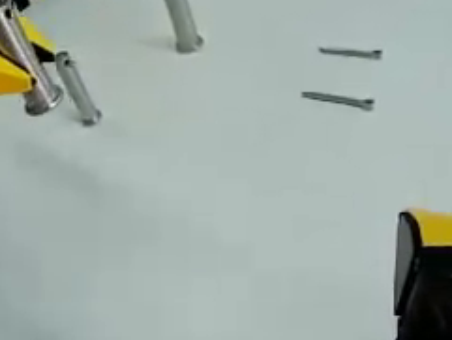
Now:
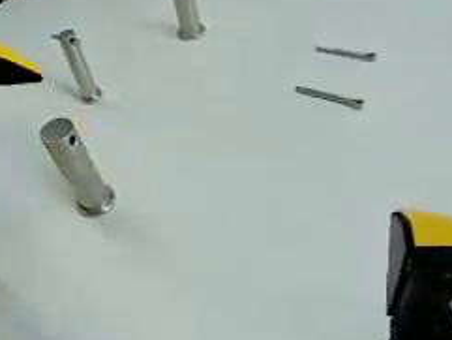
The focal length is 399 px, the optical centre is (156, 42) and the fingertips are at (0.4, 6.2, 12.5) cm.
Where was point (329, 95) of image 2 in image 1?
[337, 98]
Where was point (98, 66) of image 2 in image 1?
[95, 88]
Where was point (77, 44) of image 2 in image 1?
[73, 65]
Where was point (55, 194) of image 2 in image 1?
[57, 214]
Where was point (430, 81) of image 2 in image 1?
[437, 74]
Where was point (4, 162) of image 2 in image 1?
[6, 184]
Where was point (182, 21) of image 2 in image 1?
[179, 34]
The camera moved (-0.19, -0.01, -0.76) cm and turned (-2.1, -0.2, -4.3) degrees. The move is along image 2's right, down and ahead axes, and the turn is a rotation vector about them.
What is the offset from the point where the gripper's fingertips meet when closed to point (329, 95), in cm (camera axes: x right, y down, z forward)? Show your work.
Same point in image 1: (337, 98)
Lens distortion: too large to triangulate
Depth ≈ 26.2 cm
Right of the camera ≈ 12.2 cm
Down from the camera ≈ 3.8 cm
From the fingertips = (right, down, depth) − fingertips = (12.2, 3.8, 26.2) − (0.4, 6.2, 12.5) = (11.8, -2.4, 13.7) cm
Between the fingers? no
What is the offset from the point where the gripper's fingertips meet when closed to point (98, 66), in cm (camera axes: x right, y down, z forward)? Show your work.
Same point in image 1: (95, 88)
Lens distortion: small
Without the rotation = (95, 88) rotated by (2.1, 0.2, 4.3) degrees = (94, 69)
Parallax in x = 94 − 98 = -4 px, too small to triangulate
Depth ≈ 37.4 cm
Right of the camera = (x − centre x) × depth ÷ focal length = (98 − 156) × 37.4 ÷ 399 = -5.4 cm
Down from the camera = (y − centre y) × depth ÷ focal length = (66 − 42) × 37.4 ÷ 399 = 2.2 cm
From the fingertips = (right, down, depth) − fingertips = (-5.4, 2.2, 37.4) − (0.4, 6.2, 12.5) = (-5.8, -4.0, 24.9) cm
Between the fingers? no
